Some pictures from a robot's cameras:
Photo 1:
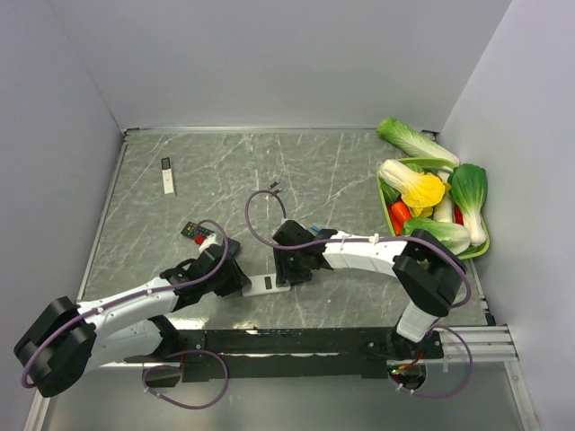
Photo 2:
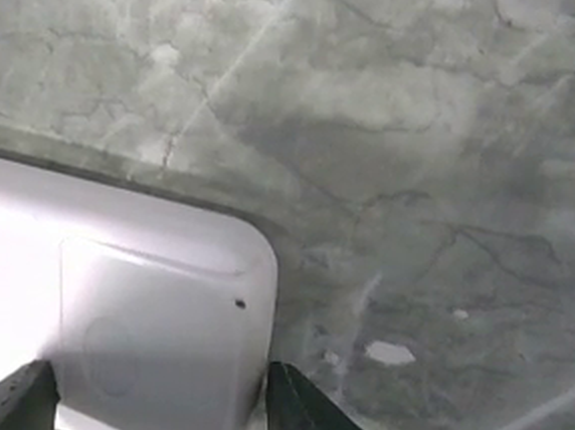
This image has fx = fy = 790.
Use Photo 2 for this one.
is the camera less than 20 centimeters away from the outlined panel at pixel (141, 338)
yes
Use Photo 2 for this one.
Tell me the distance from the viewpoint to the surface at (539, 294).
13.2 centimeters
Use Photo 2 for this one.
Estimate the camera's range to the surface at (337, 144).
12.7 centimeters
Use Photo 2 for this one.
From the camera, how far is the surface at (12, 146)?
14.2 centimeters
